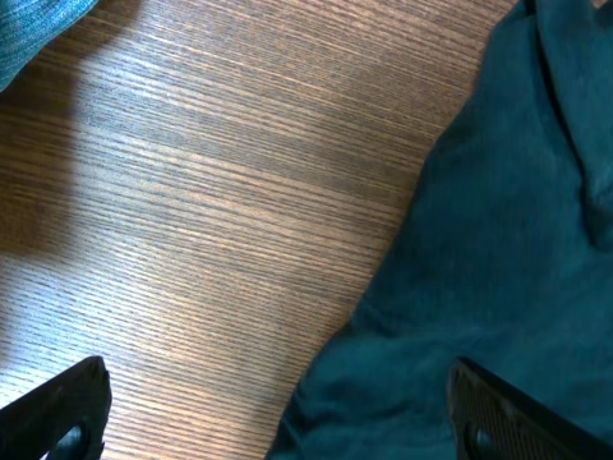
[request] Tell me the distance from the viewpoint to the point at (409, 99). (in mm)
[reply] 154 millimetres.
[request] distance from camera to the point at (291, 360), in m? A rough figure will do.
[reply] 0.17 metres.
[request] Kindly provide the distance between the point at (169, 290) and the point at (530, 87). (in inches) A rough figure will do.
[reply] 6 inches.
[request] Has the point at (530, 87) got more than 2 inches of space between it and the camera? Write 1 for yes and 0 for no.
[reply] 1
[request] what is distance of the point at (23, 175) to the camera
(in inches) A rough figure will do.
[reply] 5 inches.
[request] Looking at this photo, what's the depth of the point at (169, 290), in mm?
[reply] 156 millimetres.
